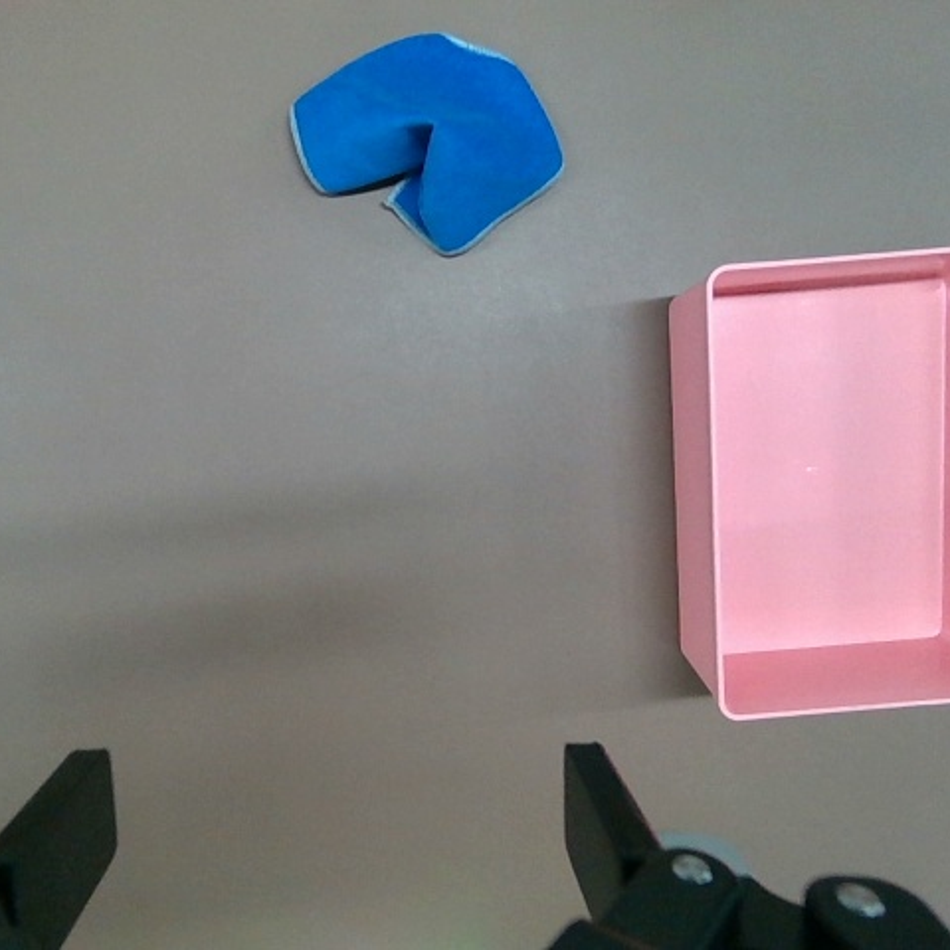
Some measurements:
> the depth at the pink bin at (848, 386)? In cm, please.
It's 62 centimetres away.
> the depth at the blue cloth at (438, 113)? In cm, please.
It's 56 centimetres away.
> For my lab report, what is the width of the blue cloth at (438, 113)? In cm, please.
About 15 centimetres across.
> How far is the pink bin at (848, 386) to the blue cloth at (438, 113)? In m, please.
Roughly 0.39 metres in a straight line.
